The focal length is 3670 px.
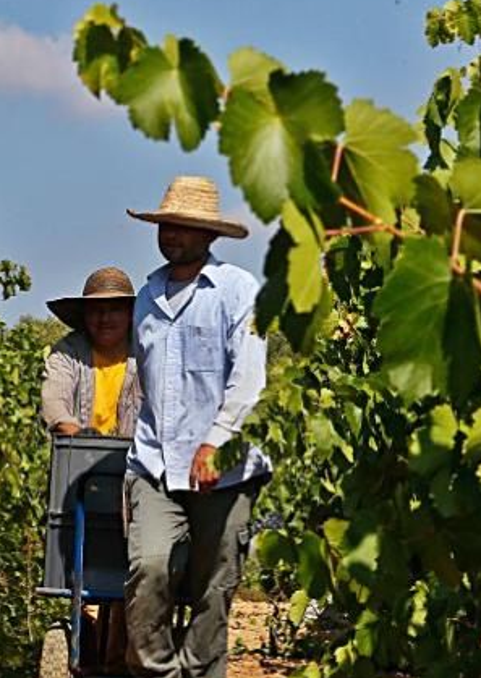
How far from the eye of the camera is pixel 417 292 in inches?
124

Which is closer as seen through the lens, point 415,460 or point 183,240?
point 415,460

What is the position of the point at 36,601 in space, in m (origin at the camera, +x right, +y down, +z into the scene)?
(-0.84, 1.08, 15.07)

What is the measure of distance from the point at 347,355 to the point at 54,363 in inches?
52.7

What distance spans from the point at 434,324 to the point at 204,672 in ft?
30.3

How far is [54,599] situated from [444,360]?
39.1ft

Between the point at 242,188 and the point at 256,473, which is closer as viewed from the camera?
the point at 242,188

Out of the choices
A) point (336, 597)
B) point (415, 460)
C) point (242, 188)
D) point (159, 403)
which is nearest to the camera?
point (242, 188)

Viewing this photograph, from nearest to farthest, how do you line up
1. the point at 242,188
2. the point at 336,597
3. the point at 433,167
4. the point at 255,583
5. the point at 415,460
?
the point at 242,188
the point at 415,460
the point at 336,597
the point at 433,167
the point at 255,583

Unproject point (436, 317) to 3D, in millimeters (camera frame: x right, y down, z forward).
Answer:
(169, -18, 3161)

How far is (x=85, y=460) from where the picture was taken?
12720 millimetres

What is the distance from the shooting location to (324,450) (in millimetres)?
8439

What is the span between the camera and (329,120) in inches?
123

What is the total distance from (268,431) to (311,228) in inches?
323

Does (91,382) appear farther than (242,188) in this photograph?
Yes

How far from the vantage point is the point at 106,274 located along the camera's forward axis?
44.5ft

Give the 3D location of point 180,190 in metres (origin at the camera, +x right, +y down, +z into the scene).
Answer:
(-0.21, -0.51, 12.66)

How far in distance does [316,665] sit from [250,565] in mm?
13841

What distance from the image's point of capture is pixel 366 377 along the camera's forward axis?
24.6 feet

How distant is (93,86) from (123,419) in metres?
9.99

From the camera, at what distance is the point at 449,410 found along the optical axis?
15.0ft

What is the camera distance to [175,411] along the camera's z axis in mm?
12227

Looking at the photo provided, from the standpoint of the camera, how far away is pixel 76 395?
1341 cm
